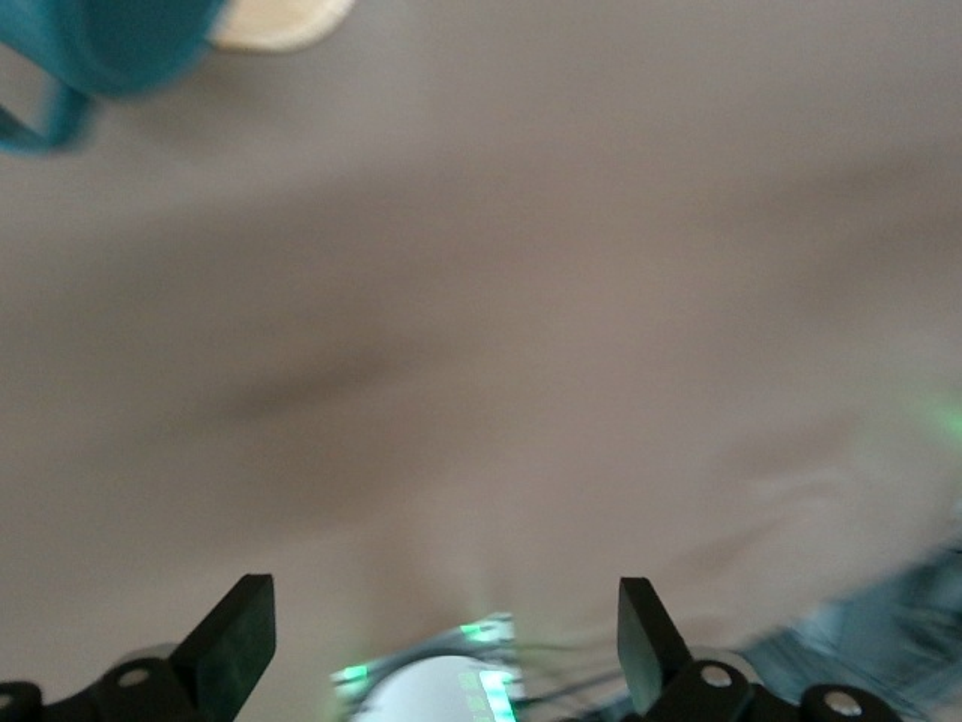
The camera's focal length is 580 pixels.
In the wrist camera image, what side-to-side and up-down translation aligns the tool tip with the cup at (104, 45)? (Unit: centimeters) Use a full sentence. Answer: To face the cup at (104, 45) head-on, the hand should translate 14.8 cm to the left and 18.8 cm up.
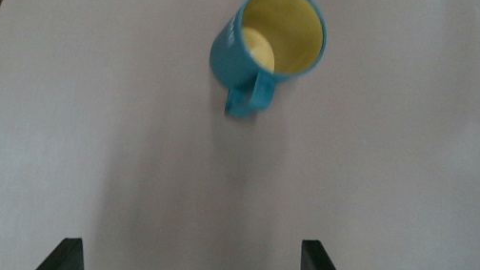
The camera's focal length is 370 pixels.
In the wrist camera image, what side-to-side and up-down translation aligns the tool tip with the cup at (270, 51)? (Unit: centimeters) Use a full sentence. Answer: To face the cup at (270, 51) head-on, the hand should translate 6.5 cm to the right and 10.0 cm up.
